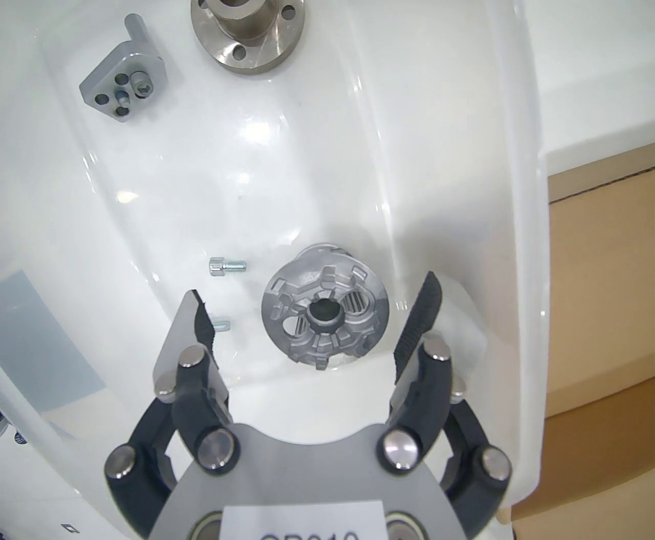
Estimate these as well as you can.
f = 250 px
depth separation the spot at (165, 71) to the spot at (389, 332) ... 58 millimeters
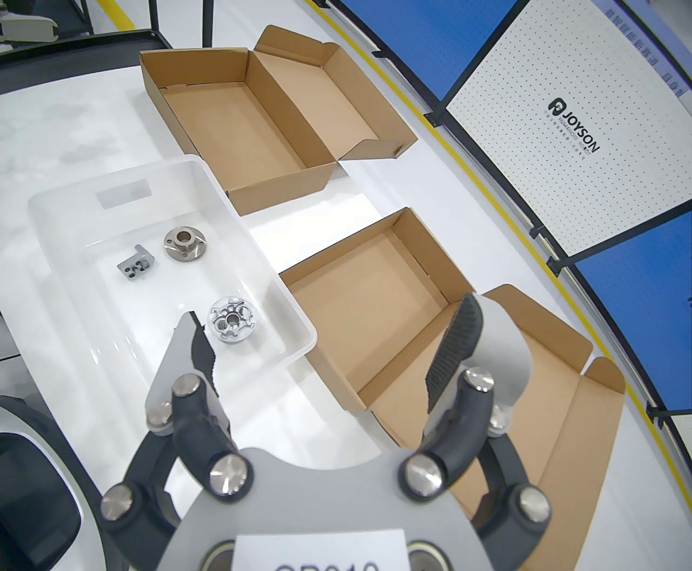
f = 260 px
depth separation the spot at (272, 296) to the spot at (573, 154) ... 1065 millimeters
